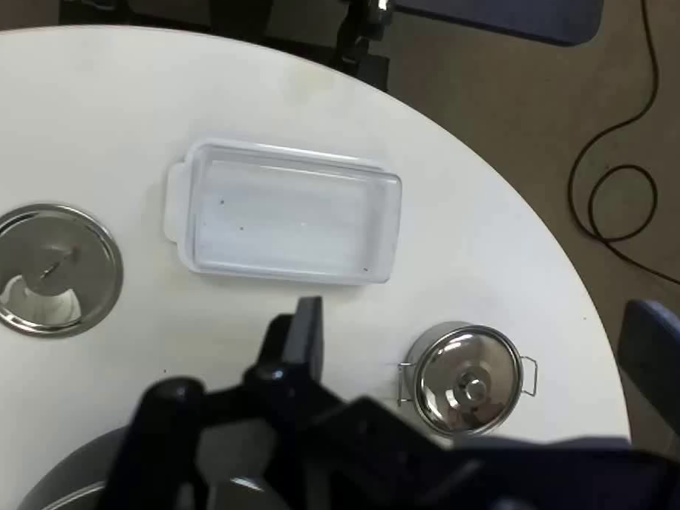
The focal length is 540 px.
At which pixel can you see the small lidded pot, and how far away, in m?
(467, 382), 0.440 m

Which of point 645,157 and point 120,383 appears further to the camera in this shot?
point 645,157

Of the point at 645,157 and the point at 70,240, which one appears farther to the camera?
the point at 645,157

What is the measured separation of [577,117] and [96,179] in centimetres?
115.9

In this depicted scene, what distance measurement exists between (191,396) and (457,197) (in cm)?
37.9

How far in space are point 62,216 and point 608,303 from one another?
1.300m

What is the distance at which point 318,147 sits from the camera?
0.428 meters

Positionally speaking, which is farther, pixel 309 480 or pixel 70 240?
pixel 70 240

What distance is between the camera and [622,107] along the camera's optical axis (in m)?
1.276

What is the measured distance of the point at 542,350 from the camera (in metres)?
0.491

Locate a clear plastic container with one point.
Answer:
(292,218)

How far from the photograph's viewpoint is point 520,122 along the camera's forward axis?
123.6 centimetres

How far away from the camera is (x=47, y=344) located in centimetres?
41.6

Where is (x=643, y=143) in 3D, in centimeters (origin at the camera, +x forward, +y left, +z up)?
(130.0, -74.2, 27.3)

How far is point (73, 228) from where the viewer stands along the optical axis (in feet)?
1.333

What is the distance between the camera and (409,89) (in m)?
1.179

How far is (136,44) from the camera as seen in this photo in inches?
15.71

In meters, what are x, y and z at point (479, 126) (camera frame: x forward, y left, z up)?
(1.221, -0.317, 0.291)

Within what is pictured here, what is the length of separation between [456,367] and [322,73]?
256 millimetres
